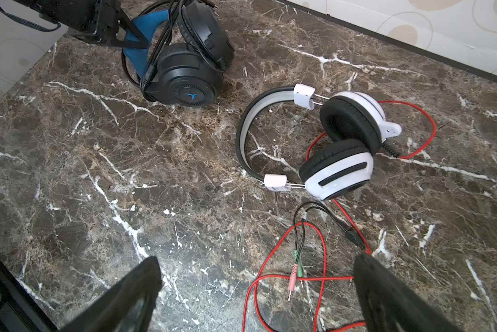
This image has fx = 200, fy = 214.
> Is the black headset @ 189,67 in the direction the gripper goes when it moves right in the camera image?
no
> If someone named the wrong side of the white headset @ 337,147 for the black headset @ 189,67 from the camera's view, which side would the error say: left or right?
right
